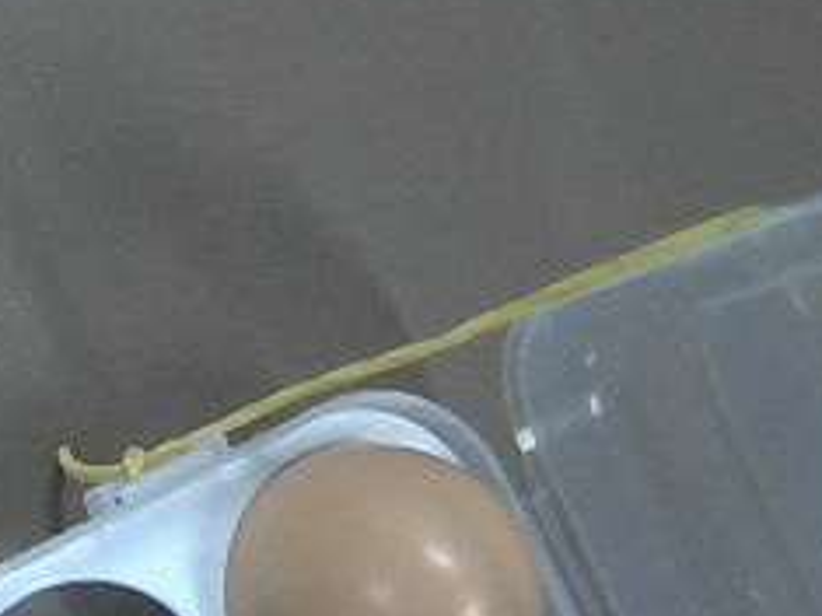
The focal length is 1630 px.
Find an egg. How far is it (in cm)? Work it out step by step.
Pixel: (383, 579)
Opposite edges: (225, 595), (540, 595)
Span in pixels = 540 - 225 = 315 px
Real span ≈ 4.4 cm
Depth = focal length × real span / span in pixels = 1630 × 4.4 / 315 = 22.8 cm
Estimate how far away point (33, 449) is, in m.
0.263
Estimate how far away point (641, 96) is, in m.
0.328
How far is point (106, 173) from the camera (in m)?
0.281
